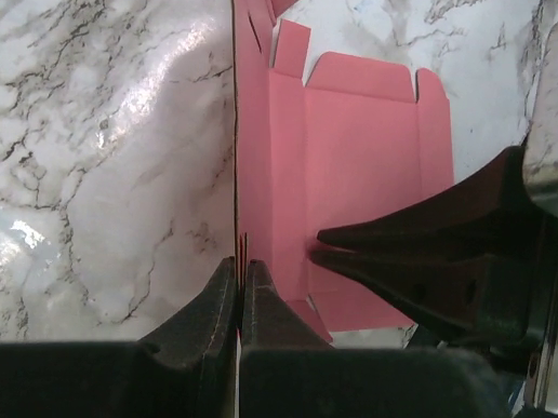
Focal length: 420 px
In camera coordinates, the plain pink thin-card paper box near (368, 167) has a depth of 25.3 centimeters.
The estimated depth of the surface at (160, 79) from the camera is 21.0 centimeters.
The distance between the camera and the surface at (78, 3) comes out to 19.7 centimeters.
Out of the surface at (489, 278) and the surface at (131, 167), closest to the camera is the surface at (489, 278).
